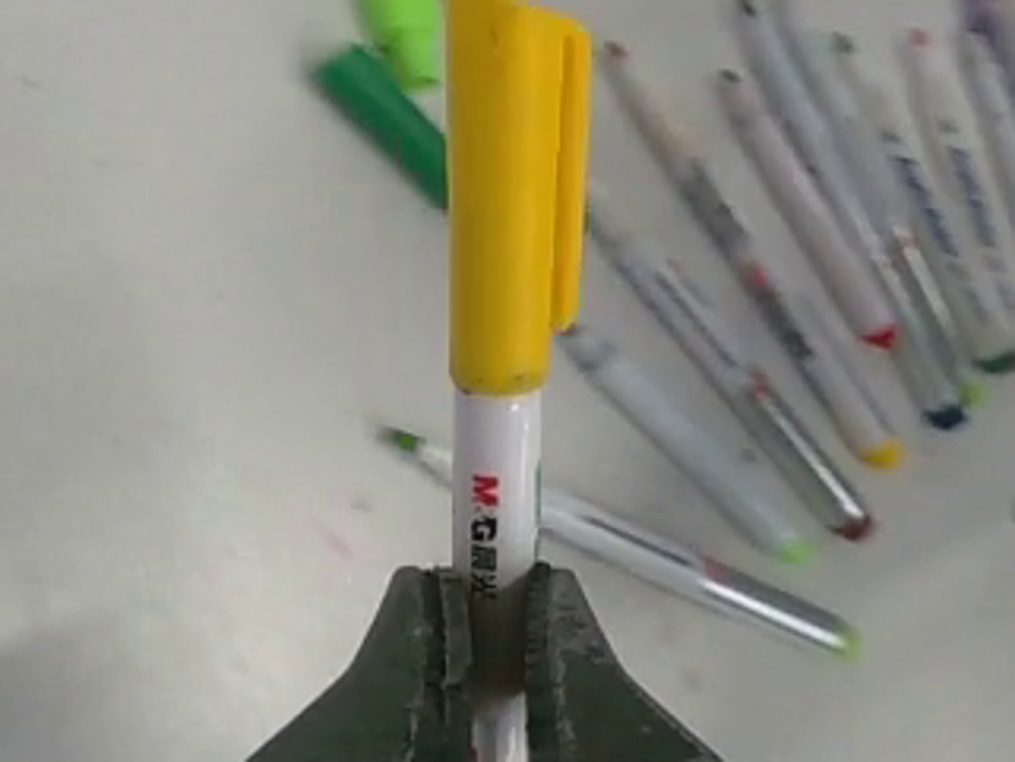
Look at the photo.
**gripper aperture needed for the yellow pen cap seen at (520, 58)? Use centimeters. Leave out the unit.**
1.5

**Longest visible extent of the yellow pen cap seen at (520, 58)? Use centimeters. Leave out the unit.**
4.0

**What depth does the camera see the yellow pen cap seen at (520, 58) at? Use centimeters. Leave out the unit.**
12.6

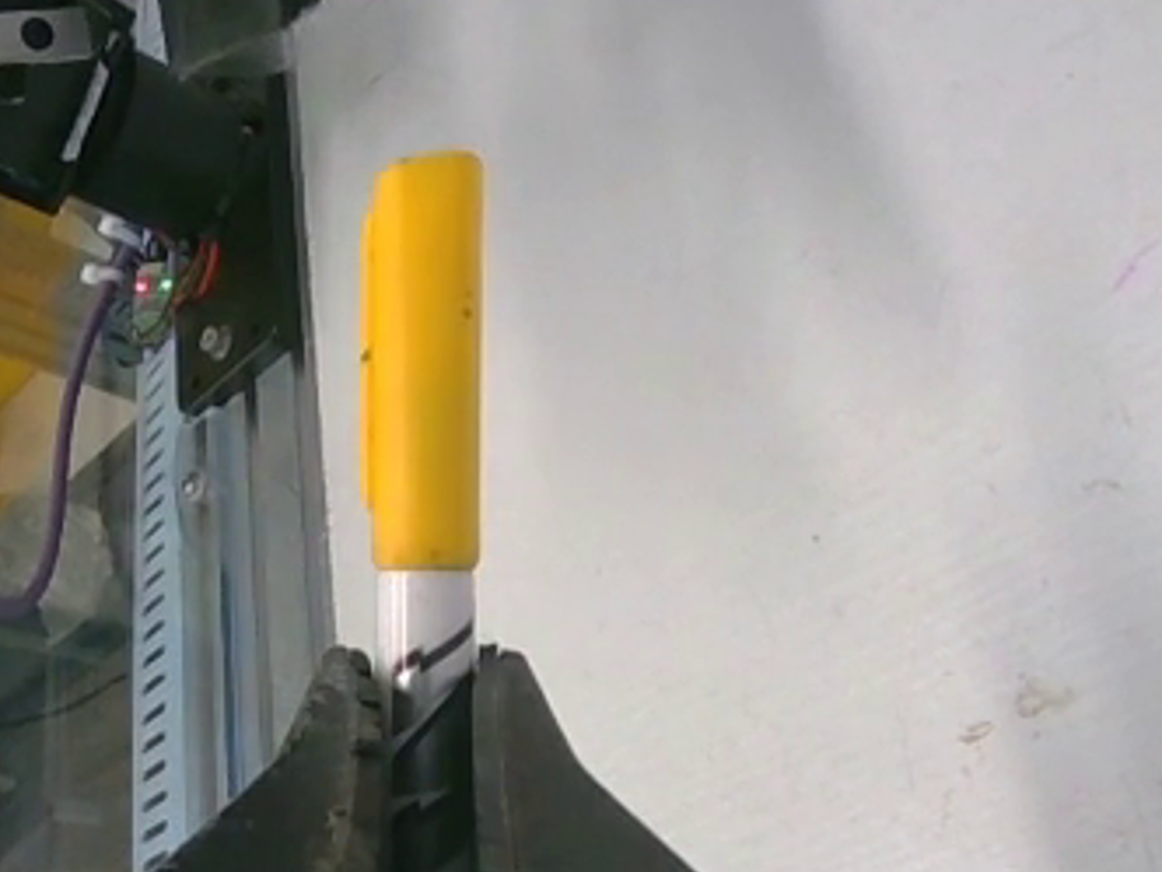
**gripper aperture needed for the yellow cap? Use centimeters. Leave out the unit.**
1.2

**Longest visible extent of the yellow cap? Use centimeters. Leave out the unit.**
4.2

**What depth does the camera see the yellow cap at? Use centimeters. Leave out the unit.**
13.7

